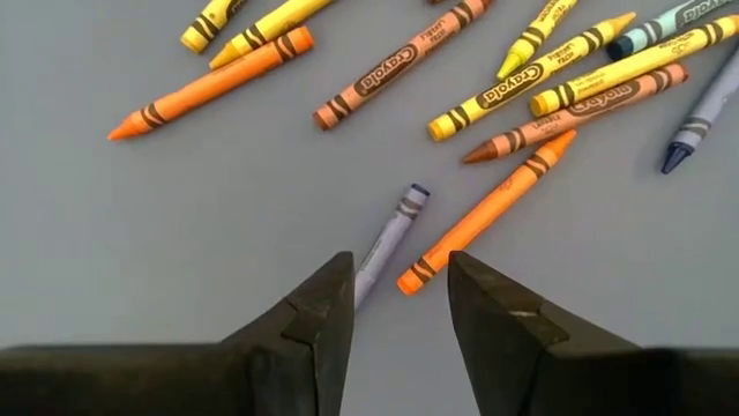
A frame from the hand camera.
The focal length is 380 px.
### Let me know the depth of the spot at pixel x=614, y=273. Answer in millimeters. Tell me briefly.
Looking through the camera, the spot at pixel x=614, y=273 is about 150 millimeters away.

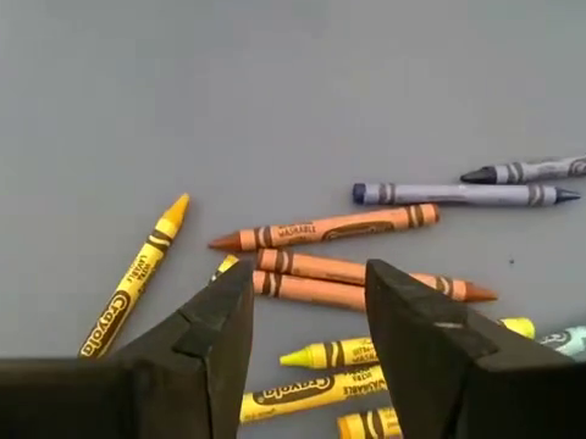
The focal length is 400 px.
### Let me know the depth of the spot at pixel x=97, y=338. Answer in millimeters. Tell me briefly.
Looking through the camera, the spot at pixel x=97, y=338 is about 138 millimeters away.

